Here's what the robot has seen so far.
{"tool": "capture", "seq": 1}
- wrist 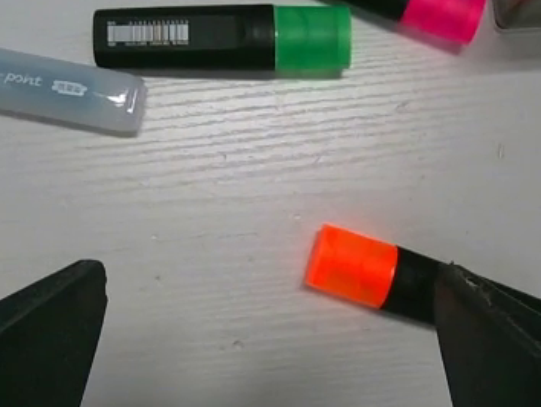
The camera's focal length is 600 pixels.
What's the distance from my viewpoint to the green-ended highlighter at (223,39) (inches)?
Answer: 9.5
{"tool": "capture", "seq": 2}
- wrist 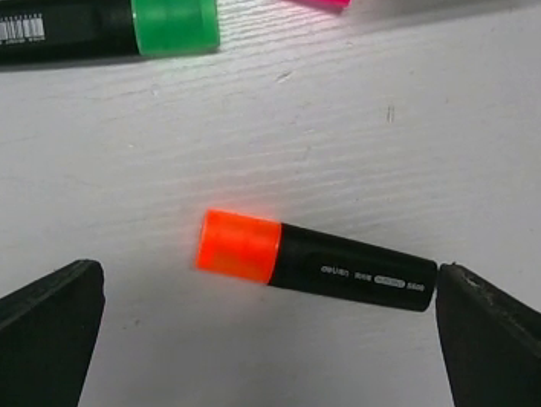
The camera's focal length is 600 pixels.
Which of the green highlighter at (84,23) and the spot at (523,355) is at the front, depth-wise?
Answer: spot at (523,355)
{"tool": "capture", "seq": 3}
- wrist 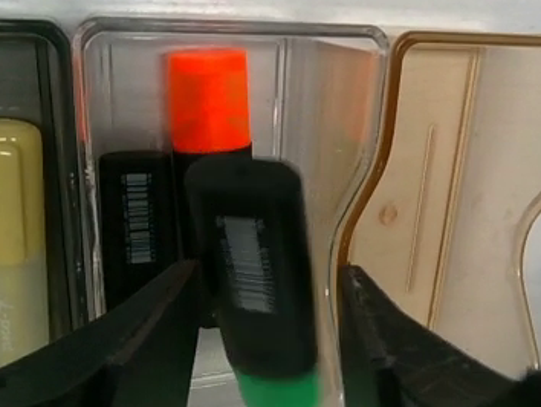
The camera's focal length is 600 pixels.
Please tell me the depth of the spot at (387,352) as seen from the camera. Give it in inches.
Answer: 3.4
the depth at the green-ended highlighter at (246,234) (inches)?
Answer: 5.1
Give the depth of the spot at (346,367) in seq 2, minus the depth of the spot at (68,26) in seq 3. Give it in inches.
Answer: 3.2
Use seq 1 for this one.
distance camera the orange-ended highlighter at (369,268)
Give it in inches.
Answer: 9.5
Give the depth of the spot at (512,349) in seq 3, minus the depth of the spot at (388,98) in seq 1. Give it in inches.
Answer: 1.8
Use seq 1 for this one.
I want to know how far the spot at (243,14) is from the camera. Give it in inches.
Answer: 9.6
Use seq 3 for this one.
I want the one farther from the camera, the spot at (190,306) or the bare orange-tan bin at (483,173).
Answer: bare orange-tan bin at (483,173)
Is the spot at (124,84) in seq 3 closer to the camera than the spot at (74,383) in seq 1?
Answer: No
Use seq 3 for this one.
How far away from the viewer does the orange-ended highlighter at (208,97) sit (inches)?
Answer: 7.6
